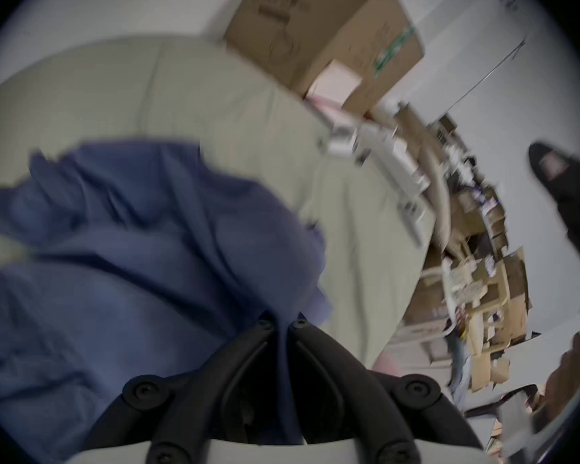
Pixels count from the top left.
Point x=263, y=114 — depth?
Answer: around 28.7 cm
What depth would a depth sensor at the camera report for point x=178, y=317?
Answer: around 11.1 cm
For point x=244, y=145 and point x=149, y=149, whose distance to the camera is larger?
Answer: point x=244, y=145
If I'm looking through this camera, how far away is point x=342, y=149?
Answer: around 37.1 cm
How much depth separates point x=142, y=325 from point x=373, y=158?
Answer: around 36.1 cm
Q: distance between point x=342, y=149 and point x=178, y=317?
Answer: around 39.4 cm
